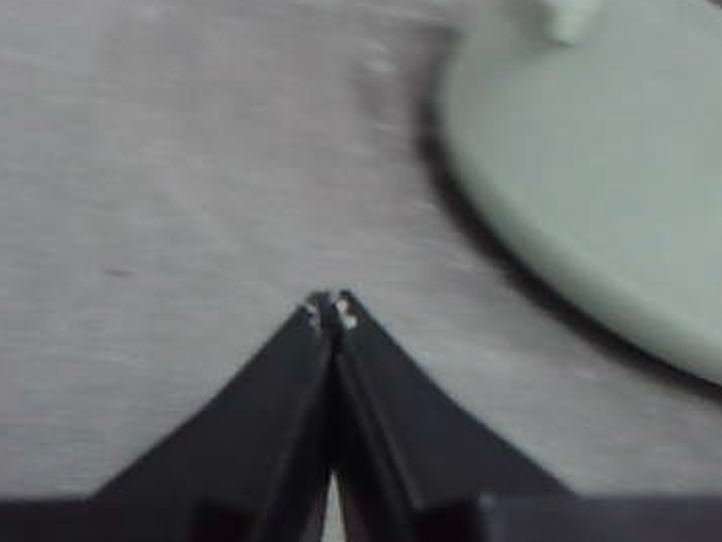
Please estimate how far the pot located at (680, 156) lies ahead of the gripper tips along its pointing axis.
6 inches
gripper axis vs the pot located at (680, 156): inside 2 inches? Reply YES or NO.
NO
